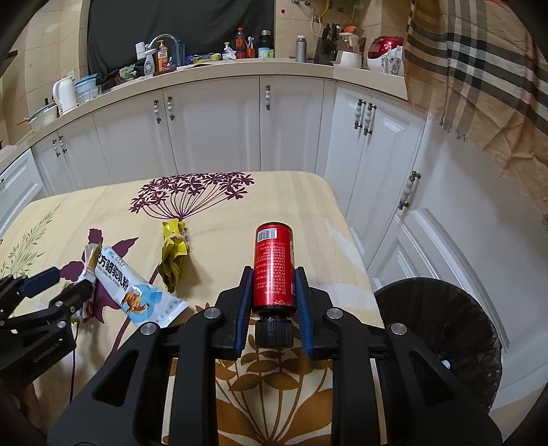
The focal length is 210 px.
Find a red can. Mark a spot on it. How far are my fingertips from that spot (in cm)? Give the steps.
Where the fingertips would meet: at (276, 279), depth ≈ 12.9 cm
Red can: at (273, 265), depth ≈ 10.9 cm
Ahead = object depth - fingertip depth = 10.9 - 12.9 = -2.0 cm
Right of the fingertips ≈ -0.2 cm
Down from the fingertips ≈ -1.3 cm
Straight-line distance = √(ahead² + right² + down²) = √((-2.0)² + (-0.2)² + (-1.3)²) = 2.4 cm
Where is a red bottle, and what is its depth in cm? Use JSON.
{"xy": [240, 40], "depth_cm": 101.8}
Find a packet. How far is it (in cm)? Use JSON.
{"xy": [143, 302], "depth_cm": 12.0}
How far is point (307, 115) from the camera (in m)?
0.90
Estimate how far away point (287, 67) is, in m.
0.72
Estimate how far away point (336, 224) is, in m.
0.21
